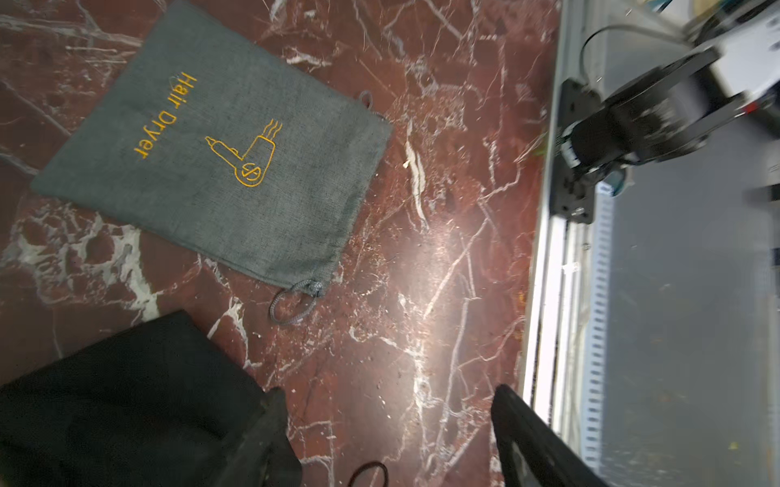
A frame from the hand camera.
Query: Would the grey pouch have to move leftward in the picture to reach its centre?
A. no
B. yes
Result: A
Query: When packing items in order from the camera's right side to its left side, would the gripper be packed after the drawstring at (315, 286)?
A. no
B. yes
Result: A
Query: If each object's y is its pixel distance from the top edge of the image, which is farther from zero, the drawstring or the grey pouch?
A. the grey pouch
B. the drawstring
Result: B
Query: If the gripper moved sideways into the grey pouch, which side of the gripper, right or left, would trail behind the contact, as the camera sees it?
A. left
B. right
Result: B
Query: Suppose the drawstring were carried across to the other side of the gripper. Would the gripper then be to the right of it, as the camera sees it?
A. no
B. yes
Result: A
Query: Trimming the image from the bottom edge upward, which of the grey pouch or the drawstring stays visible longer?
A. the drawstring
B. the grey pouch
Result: B
